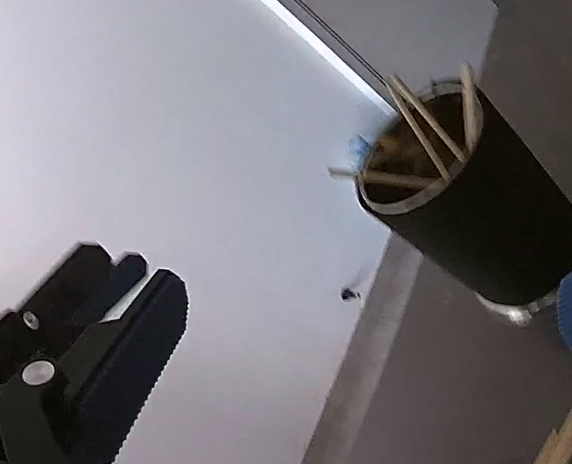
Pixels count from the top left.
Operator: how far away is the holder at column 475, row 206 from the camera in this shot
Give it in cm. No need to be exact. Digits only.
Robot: 26
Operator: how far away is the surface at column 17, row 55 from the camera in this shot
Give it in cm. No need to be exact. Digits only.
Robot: 117
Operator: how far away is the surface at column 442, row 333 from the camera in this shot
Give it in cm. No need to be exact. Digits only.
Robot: 41
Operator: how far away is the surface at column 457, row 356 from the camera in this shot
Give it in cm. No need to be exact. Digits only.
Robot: 38
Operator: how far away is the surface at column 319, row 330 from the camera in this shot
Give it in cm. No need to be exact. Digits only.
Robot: 170
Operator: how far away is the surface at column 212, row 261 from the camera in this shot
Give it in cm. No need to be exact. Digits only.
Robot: 150
